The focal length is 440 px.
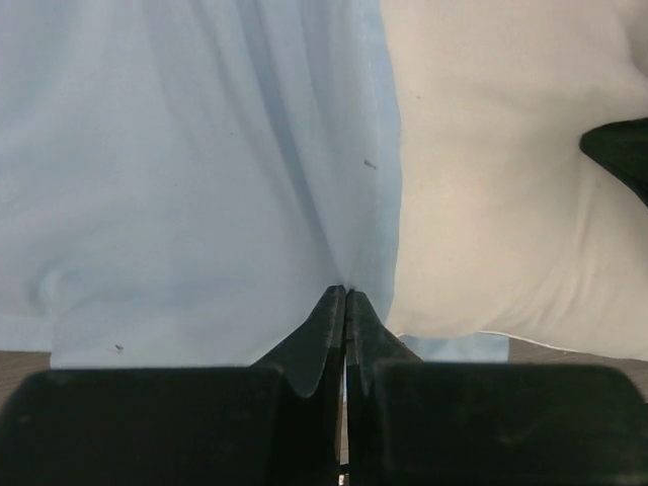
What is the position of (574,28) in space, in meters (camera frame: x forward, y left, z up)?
(0.146, -0.087, 0.075)

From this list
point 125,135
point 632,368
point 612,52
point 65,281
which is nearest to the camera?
point 612,52

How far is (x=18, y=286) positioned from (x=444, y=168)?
0.233 m

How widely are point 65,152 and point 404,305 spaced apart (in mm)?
171

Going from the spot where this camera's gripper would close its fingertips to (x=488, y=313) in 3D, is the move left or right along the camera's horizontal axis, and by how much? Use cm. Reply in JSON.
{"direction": "right", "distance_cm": 6.4}

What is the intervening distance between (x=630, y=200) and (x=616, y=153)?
33 millimetres

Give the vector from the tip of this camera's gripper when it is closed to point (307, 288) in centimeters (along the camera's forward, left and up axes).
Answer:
(5.9, 1.5, -0.2)

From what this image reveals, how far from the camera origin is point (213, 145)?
0.650 ft

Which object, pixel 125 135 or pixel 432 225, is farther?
pixel 125 135

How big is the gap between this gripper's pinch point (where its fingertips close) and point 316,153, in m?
0.059

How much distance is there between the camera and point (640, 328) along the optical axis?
0.199 meters

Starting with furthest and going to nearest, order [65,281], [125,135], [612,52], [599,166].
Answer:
[65,281] > [125,135] > [599,166] > [612,52]

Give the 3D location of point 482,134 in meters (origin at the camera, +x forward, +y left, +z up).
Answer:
(0.157, -0.058, 0.040)

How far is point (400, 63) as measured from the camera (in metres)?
0.146

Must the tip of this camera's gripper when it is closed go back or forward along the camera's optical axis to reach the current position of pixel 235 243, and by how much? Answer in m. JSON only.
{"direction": "forward", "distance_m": 0.066}

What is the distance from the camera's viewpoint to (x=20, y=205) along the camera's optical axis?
22.3cm

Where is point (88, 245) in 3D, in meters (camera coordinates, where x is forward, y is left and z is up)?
(0.230, 0.120, -0.001)

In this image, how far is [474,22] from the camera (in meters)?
0.145

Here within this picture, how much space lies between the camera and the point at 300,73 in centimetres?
16.2

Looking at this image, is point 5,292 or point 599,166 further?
point 5,292

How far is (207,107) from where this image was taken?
0.192 meters

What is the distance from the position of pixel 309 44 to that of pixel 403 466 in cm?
15.2

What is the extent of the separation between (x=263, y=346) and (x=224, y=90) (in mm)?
127

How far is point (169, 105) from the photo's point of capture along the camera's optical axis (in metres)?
0.196

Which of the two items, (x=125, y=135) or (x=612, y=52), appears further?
(x=125, y=135)

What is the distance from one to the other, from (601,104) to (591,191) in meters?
0.040

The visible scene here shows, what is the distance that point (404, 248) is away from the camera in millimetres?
171
